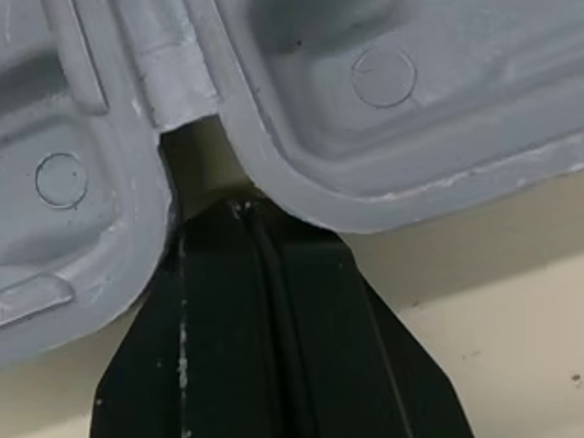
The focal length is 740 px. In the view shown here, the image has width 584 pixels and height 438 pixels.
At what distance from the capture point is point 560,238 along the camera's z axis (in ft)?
0.346

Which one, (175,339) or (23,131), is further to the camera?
(23,131)

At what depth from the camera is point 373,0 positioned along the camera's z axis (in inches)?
3.69

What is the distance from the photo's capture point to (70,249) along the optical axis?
98 mm

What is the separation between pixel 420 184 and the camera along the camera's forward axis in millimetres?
79

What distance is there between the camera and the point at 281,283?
75 mm

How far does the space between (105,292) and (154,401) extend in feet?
0.063

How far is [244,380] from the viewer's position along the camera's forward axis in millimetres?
64

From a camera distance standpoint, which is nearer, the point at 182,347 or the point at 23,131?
the point at 182,347

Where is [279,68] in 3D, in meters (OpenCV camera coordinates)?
(-0.002, -0.019, 0.090)

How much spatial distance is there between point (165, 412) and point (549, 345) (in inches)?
2.43

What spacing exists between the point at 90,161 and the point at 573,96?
0.197 feet

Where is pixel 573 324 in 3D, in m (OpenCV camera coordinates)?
(0.037, 0.014, 0.105)

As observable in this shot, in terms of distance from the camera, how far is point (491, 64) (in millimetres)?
94

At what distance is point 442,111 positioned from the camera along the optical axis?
93 millimetres

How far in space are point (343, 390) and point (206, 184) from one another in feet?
0.142

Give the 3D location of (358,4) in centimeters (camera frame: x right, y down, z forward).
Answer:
(0.8, -2.7, 9.3)

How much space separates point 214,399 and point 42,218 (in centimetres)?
4.9

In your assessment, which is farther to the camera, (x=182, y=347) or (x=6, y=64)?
(x=6, y=64)

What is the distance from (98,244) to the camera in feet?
0.264

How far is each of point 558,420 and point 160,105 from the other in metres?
0.067
